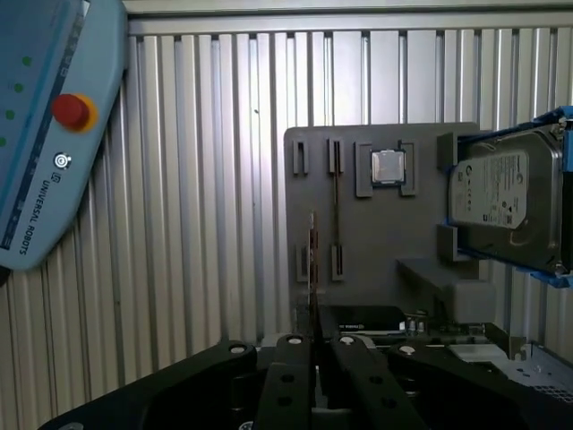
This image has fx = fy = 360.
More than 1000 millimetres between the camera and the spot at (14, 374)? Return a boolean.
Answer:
False
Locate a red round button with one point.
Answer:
(72, 110)
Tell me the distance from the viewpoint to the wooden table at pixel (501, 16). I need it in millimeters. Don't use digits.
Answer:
Not in this picture.
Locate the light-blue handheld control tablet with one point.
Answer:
(55, 116)
